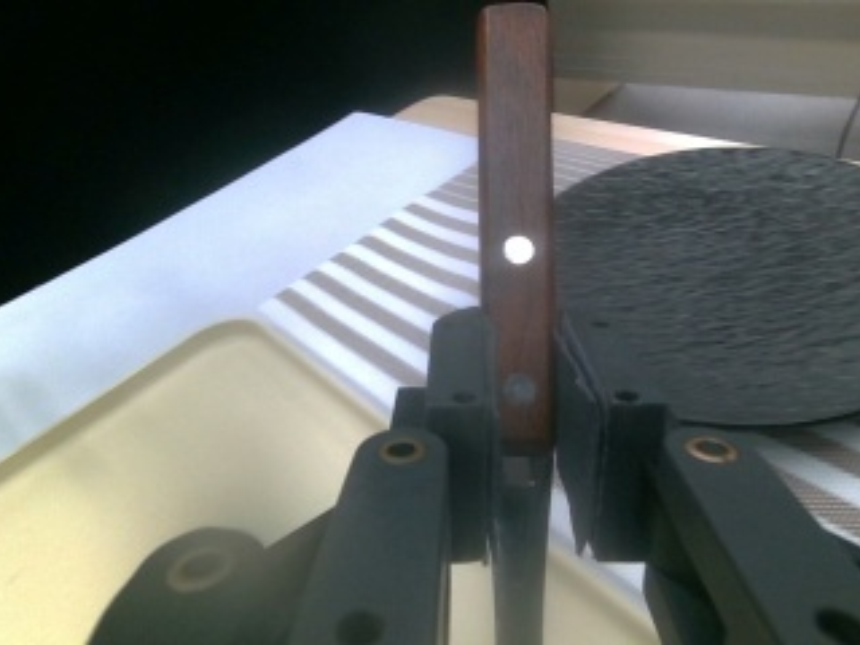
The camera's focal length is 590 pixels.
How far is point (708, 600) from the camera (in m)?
0.064
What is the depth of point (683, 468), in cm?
6.5
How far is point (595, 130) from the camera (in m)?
0.491
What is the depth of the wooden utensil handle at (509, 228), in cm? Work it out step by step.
Physical size ≈ 1.0 cm
Edge pixels: (482, 229), (549, 228)
Size in pixels = √((549 − 482)² + (229 − 228)²) = 67 px
Depth = focal length × physical size ÷ size in pixels = 590 × 1.0 ÷ 67 = 8.8 cm
